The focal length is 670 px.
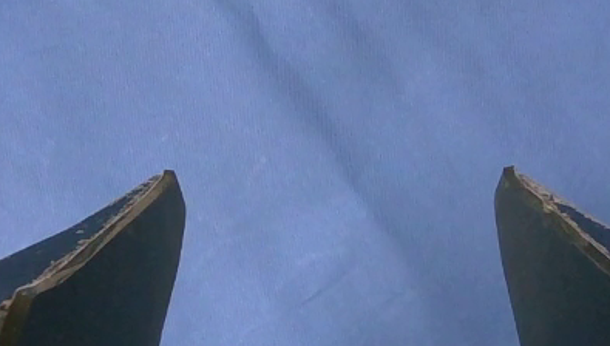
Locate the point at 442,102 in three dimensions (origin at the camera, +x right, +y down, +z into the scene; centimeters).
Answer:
(5.3, -2.7, 25.1)

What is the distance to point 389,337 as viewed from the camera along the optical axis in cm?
25.4

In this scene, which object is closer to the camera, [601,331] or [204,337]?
[601,331]

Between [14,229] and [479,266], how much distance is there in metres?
0.179

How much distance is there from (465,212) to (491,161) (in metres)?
0.022

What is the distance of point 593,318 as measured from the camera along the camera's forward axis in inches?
3.59

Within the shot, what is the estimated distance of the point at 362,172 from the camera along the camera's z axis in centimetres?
25.4

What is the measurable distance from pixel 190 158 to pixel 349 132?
0.062m

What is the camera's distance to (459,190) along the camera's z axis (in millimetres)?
251

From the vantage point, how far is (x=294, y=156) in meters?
0.257

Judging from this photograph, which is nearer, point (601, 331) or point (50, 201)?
point (601, 331)

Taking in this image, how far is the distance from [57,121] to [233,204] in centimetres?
7.6

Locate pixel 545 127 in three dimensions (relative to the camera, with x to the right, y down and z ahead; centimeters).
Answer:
(9.2, -1.7, 24.8)

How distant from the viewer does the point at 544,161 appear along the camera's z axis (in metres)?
0.248

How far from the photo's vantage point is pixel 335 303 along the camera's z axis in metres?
0.256

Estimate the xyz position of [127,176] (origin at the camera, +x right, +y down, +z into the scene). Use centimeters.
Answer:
(-6.8, 0.1, 26.3)

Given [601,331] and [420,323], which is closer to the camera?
[601,331]

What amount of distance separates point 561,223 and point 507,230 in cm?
3.1

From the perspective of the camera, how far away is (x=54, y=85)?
0.265m

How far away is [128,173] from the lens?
263 mm

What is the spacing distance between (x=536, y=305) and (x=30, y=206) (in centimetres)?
20.9
